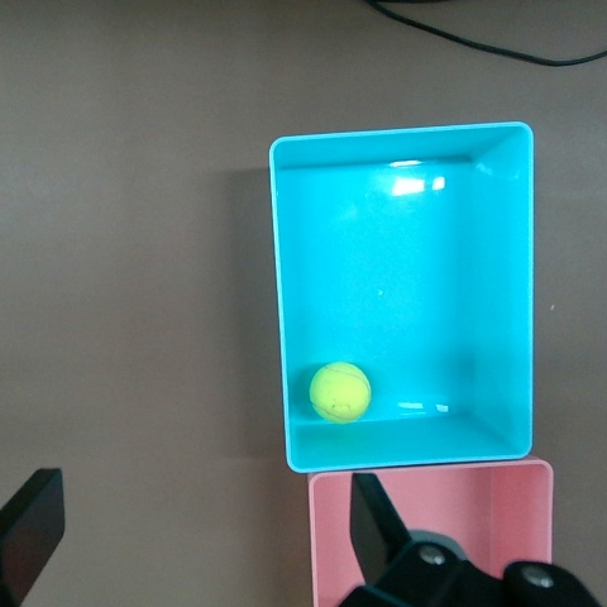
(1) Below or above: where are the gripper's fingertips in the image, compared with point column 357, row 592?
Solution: above
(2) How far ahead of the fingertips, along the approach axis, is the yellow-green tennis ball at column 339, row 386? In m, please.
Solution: 0.341 metres
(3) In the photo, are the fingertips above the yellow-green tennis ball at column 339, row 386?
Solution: no
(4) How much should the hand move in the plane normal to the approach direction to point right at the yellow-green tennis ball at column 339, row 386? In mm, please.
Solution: right by 114 millimetres, down by 65 millimetres
